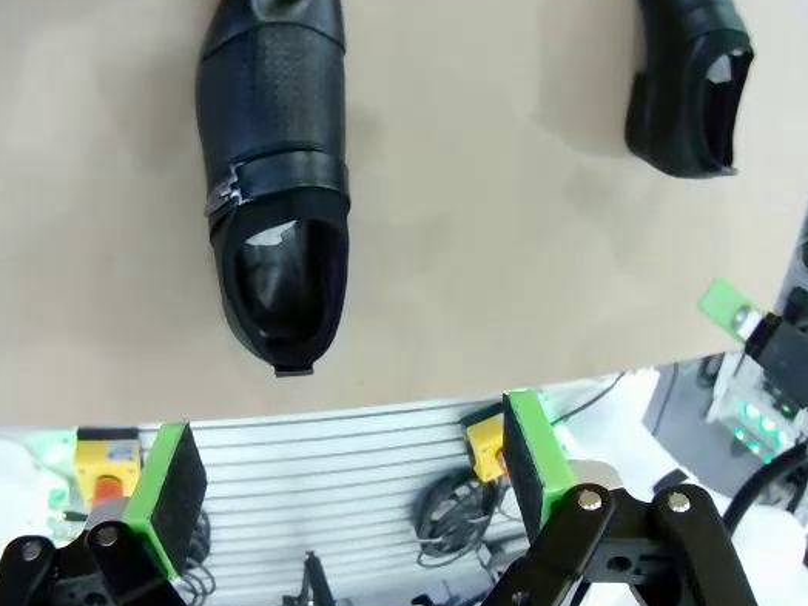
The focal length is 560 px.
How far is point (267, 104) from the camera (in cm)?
30.3
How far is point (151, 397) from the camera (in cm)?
42.9
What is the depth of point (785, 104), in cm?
48.0
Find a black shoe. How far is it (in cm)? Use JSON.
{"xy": [269, 82], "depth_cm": 30.2}
